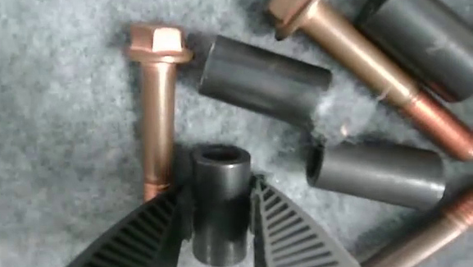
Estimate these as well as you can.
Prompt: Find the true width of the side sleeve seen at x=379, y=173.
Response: 0.017 meters

